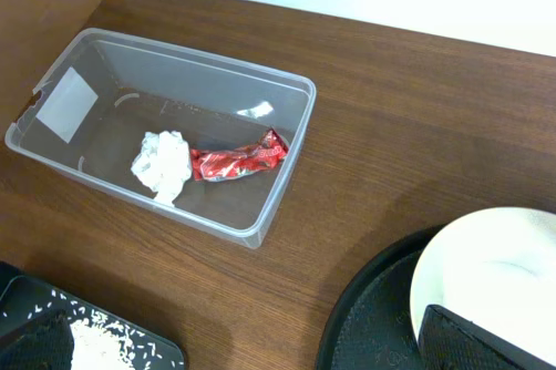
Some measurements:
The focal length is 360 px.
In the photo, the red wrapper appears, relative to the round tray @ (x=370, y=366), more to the left.
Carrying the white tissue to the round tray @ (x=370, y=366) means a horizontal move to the right in the frame.
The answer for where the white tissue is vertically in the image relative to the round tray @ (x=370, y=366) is up.
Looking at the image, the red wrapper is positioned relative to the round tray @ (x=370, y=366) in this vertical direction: up.
